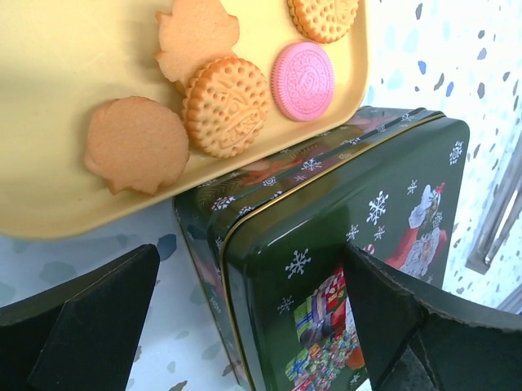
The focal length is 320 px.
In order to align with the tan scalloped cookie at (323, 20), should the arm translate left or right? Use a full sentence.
Measured against the claw, the tan scalloped cookie at (323, 20) lies right.
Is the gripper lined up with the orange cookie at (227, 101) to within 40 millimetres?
Nope.
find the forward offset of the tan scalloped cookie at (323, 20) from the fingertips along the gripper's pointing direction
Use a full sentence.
Ignoring sideways offset, the tan scalloped cookie at (323, 20) is ahead of the fingertips along the tool axis by 109 millimetres.
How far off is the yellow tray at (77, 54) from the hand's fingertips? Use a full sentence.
The separation between the fingertips and the yellow tray measures 106 millimetres.
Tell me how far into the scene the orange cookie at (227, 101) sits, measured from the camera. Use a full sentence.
The orange cookie at (227, 101) is at a depth of 142 millimetres.
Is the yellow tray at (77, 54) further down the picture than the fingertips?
Nope.
